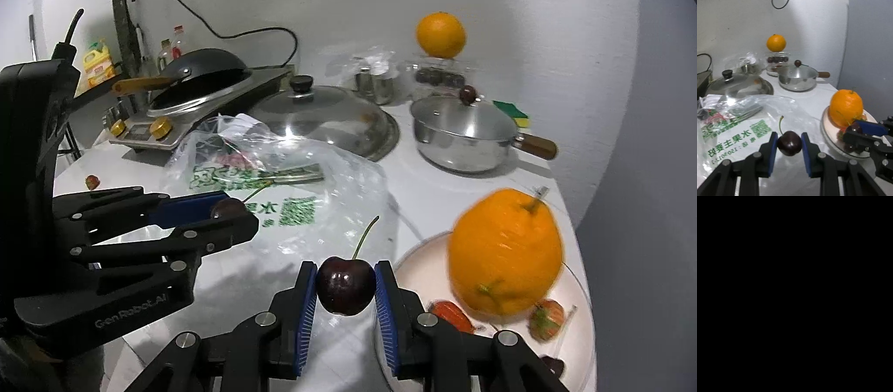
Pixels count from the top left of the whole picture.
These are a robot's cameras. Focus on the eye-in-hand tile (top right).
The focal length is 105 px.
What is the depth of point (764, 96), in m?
0.237
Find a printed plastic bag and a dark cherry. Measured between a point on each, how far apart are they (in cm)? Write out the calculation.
Printed plastic bag: pixel (730, 125), depth ≈ 24.8 cm
Dark cherry: pixel (789, 145), depth ≈ 10.3 cm
Offset across the image ≈ 15.9 cm
Depth offset = 24.8 - 10.3 = 14.5 cm
Straight-line distance = √(offset across the image² + depth offset²) = √(15.9² + 14.5²) = 21.5 cm
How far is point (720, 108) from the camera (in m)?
0.223
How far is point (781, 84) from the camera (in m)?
0.396
